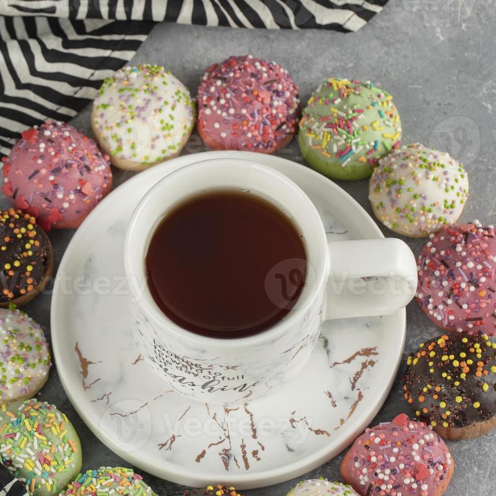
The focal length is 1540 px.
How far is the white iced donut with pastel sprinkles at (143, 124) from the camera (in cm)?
71.1
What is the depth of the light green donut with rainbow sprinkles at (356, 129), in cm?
70.5
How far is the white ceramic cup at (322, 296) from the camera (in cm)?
61.2
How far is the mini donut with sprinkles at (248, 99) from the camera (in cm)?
71.2
